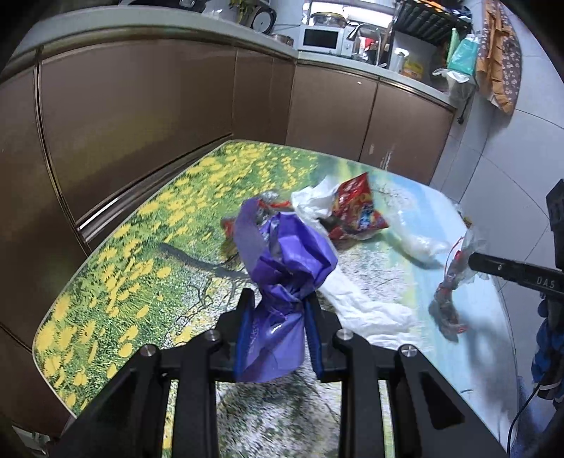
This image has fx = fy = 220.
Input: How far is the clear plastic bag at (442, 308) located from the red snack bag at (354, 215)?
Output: 15.9 centimeters
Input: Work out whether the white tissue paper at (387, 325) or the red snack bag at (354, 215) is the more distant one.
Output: The red snack bag
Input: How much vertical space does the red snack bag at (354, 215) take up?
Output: 6.9 centimeters
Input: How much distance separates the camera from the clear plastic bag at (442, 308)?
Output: 19.0 centimeters
